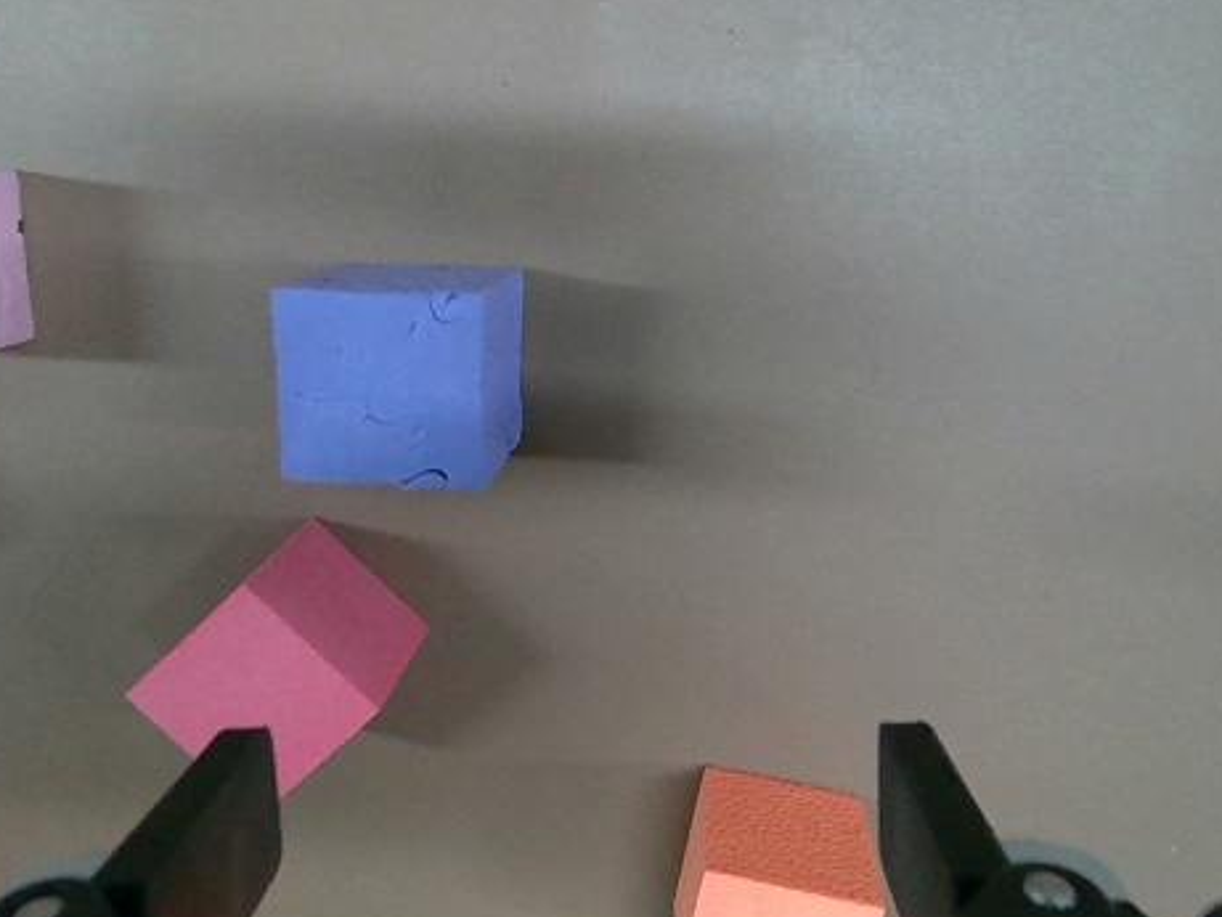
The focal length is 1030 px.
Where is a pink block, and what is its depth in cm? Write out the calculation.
Pixel: (303, 653)
Endpoints: (220, 604), (351, 735)
Size in pixels = √((351 - 220)² + (735 - 604)²) = 185 px
Real size ≈ 5.8 cm
Depth = focal length · real size / size in pixels = 1030 · 5.8 / 185 = 32.3 cm
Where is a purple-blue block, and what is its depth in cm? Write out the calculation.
Pixel: (396, 356)
Endpoints: (278, 374), (521, 379)
Size in pixels = √((521 - 278)² + (379 - 374)²) = 243 px
Real size ≈ 7.6 cm
Depth = focal length · real size / size in pixels = 1030 · 7.6 / 243 = 32.2 cm
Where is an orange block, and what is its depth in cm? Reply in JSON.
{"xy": [780, 891], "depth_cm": 32.7}
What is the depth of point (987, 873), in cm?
11.3
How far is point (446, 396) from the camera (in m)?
0.297
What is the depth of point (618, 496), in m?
0.363
